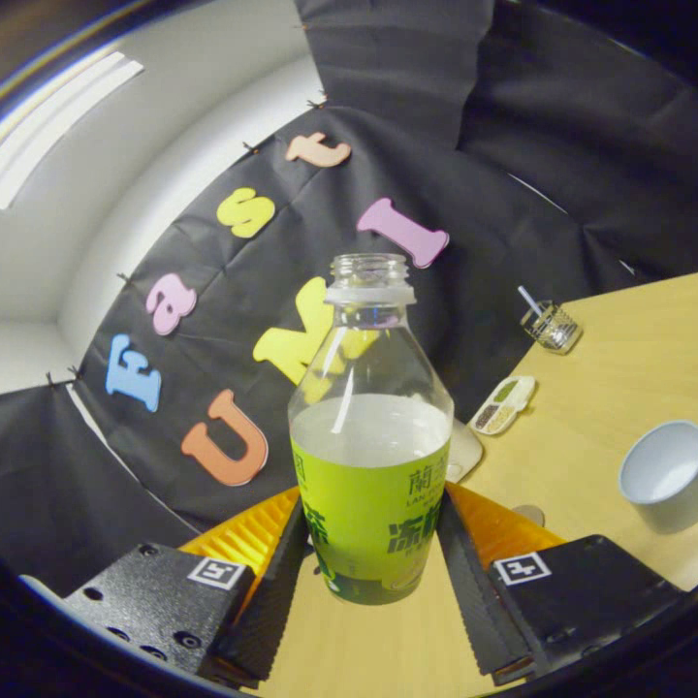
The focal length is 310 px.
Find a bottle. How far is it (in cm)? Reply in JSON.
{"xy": [372, 403], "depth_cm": 9.3}
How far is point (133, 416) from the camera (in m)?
0.874
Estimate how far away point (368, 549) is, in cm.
9.4
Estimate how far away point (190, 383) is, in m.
0.884
